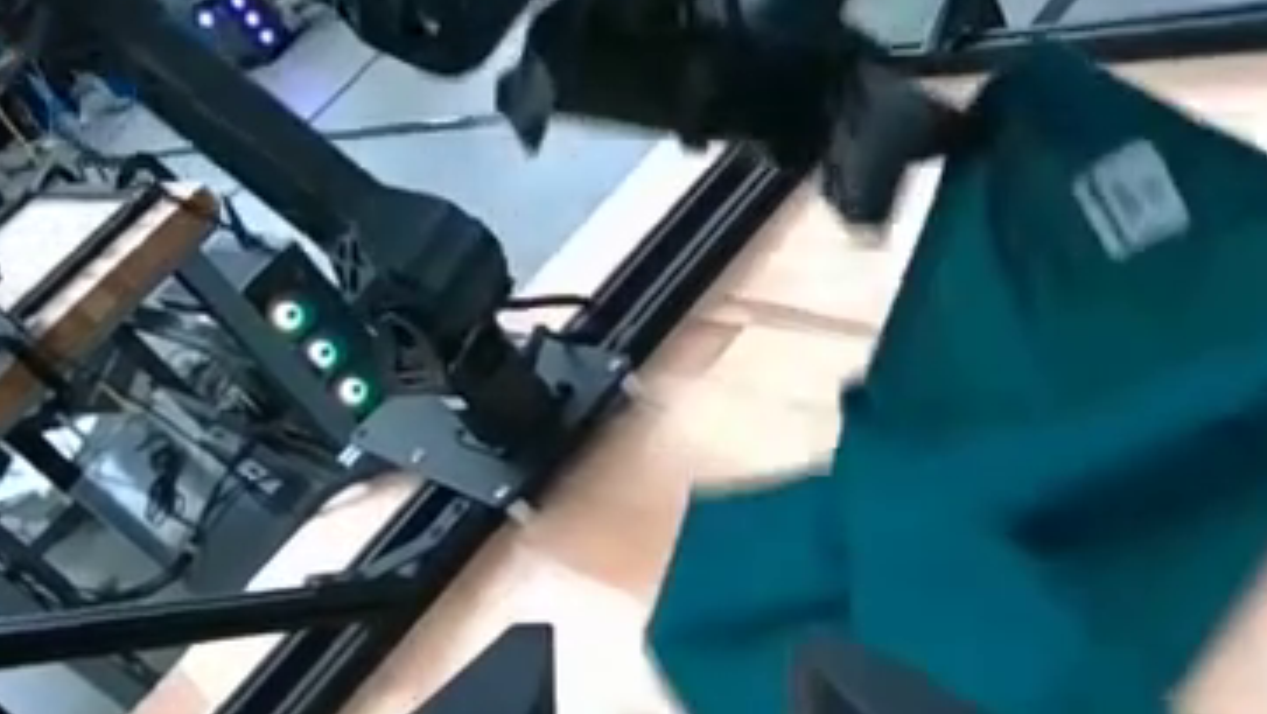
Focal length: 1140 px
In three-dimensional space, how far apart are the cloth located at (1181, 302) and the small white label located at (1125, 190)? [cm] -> 5.6
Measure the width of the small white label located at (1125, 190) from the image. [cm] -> 4.0
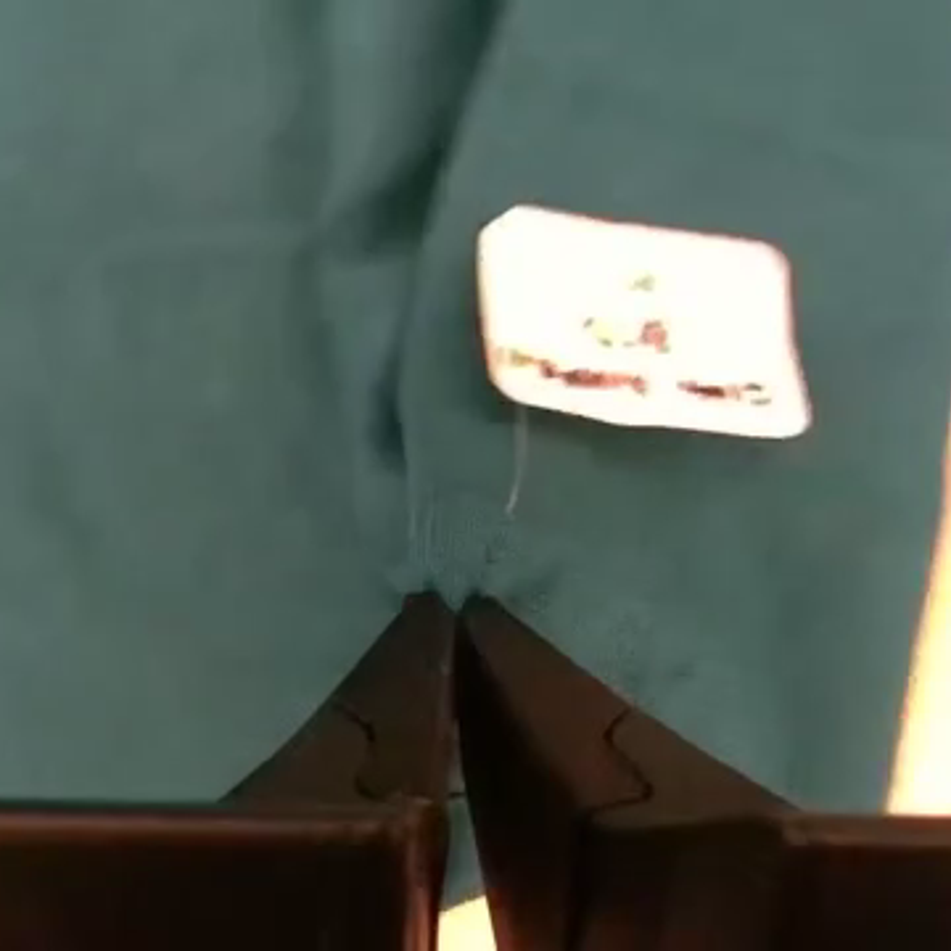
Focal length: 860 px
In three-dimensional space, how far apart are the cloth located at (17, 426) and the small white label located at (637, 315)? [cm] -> 10.6
